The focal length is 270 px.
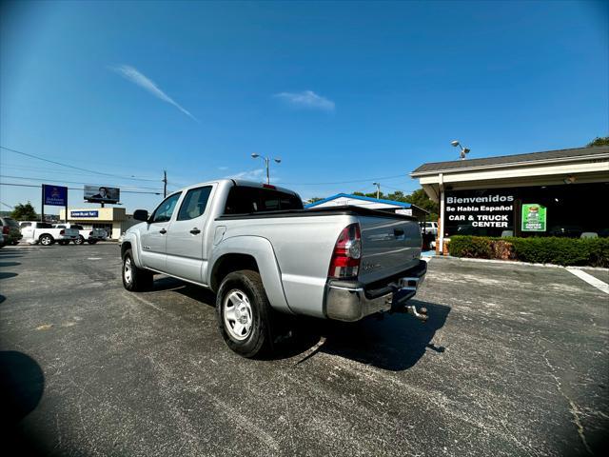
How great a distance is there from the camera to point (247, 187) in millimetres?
3932

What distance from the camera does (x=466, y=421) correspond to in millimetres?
2010

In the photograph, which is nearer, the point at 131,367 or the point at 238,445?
the point at 238,445

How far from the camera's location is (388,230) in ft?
9.12

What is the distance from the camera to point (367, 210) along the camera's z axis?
261cm

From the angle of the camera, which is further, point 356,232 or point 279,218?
point 279,218

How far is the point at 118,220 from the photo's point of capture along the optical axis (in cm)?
3778

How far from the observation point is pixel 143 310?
14.4 feet

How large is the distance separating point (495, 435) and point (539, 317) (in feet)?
12.2

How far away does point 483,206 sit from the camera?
14102mm

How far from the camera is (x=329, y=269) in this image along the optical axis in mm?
2215

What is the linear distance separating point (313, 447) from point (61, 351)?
2969 millimetres

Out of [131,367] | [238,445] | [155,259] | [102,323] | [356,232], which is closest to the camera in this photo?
[238,445]

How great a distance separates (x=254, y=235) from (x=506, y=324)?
4.10 meters

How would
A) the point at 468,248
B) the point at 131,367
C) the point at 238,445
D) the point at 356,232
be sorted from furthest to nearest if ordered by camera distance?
the point at 468,248 → the point at 131,367 → the point at 356,232 → the point at 238,445

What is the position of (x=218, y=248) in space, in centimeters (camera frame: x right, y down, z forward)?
(-102, 23, 322)

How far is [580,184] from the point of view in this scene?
12.6 meters

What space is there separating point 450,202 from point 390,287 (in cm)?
1437

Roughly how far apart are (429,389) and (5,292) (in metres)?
7.81

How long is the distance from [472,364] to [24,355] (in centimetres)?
475

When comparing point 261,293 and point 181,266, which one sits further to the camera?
point 181,266

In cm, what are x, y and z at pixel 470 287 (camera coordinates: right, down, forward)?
(411, 145, 671)

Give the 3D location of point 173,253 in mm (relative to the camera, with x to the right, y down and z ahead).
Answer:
(-2007, 387, 4160)
